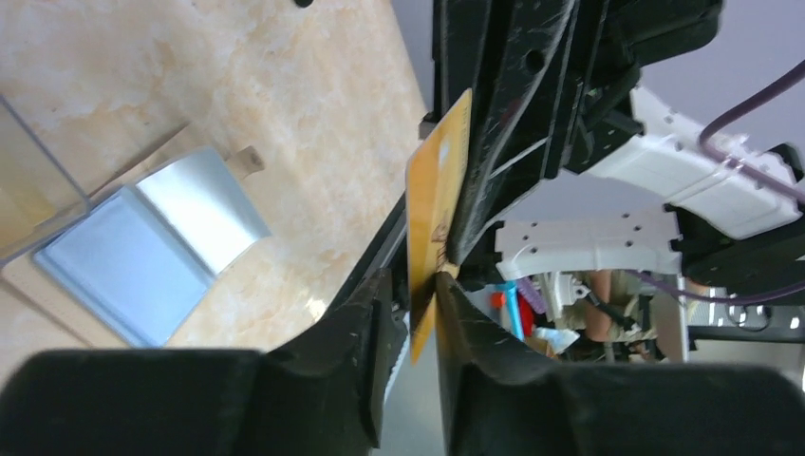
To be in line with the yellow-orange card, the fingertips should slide 8 mm to the right.
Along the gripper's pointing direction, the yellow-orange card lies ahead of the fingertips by 9 mm.
